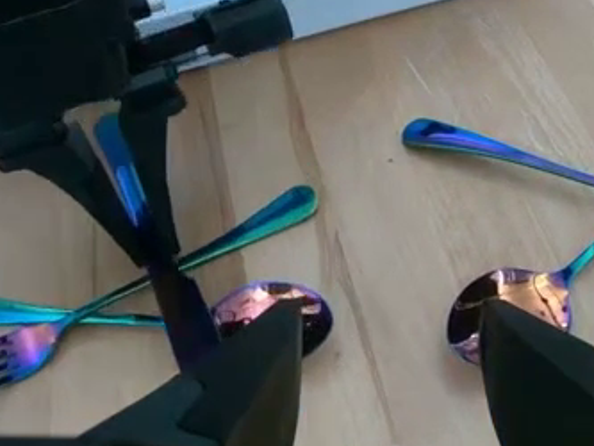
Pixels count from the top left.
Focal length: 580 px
[request] Compare the depth of the point at (52, 432) and the point at (84, 88); which is closer to the camera?
[reply] point at (84, 88)
[request] Estimate depth: the point at (189, 84). Measure in inches. Just the number.
[reply] 13.6
[request] how far away is the point at (189, 398) from the camera in this shot
Measure in inches. Just the number.
[reply] 2.6
[request] Hey, which is nearer the camera, the point at (198, 289) or the point at (439, 427)?
[reply] point at (439, 427)
[request] distance camera the point at (9, 134)
Measure in inches. Just the number.
[reply] 8.7
[request] what is distance between the point at (189, 398) and the point at (198, 289)
Measure in inches. Just the number.
[reply] 8.1
[request] how far apart the point at (52, 432) and the point at (84, 88)
Measure in inches. Just the number.
[reply] 5.9
[request] Distance, the point at (439, 427) to the point at (189, 84) (inches)? Just the number.
[reply] 9.3
